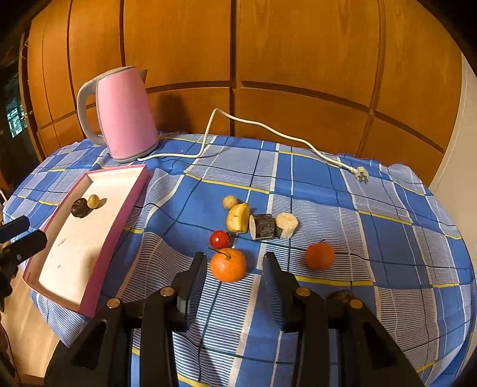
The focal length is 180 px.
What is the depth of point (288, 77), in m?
0.353
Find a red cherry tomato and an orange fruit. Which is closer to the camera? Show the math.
Red cherry tomato: pixel (219, 241), depth: about 22.6 cm
Orange fruit: pixel (227, 263), depth: about 18.8 cm
Depths: 18.8 < 22.6
Answer: orange fruit
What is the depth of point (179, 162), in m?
0.370
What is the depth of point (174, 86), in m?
0.429
